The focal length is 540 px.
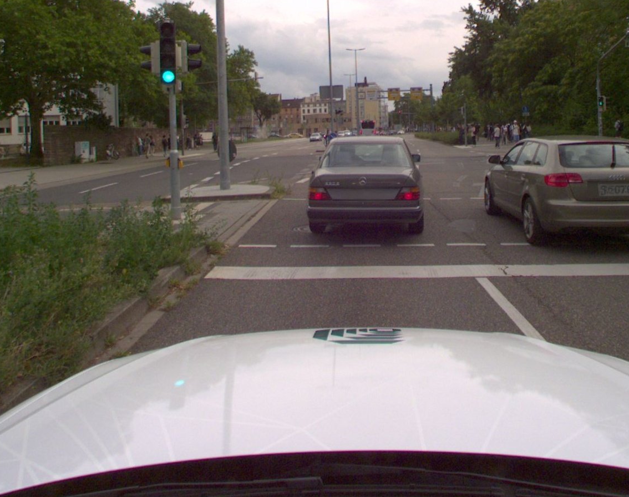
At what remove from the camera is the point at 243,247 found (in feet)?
24.3

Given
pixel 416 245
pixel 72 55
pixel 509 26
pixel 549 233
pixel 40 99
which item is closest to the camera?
pixel 549 233

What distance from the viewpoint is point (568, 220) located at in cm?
619

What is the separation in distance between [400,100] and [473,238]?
70275 mm

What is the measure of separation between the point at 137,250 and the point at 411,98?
73.5 metres

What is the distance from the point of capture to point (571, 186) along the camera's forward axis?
6.14 metres

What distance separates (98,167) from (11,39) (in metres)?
8.96

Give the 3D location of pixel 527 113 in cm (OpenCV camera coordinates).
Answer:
(1924, -1170, 4581)

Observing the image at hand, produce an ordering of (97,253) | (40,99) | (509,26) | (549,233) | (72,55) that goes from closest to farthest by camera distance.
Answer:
(97,253) → (549,233) → (72,55) → (40,99) → (509,26)

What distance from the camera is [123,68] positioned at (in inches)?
1220

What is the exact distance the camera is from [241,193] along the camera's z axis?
1247 cm

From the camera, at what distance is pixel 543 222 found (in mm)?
6658

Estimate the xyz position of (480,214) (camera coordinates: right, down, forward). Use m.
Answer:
(3.01, -0.60, 9.59)

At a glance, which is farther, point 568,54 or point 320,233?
point 568,54

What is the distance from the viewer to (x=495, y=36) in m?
54.0

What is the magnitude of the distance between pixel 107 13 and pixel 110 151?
30.4 feet

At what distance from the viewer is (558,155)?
21.0 ft

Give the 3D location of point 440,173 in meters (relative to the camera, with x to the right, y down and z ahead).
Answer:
(4.19, -2.39, 17.42)

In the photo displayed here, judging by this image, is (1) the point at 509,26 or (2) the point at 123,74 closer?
(2) the point at 123,74

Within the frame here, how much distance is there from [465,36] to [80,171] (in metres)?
54.9

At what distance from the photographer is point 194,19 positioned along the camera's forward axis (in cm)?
6049

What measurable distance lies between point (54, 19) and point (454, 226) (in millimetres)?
36143

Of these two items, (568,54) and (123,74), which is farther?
(568,54)
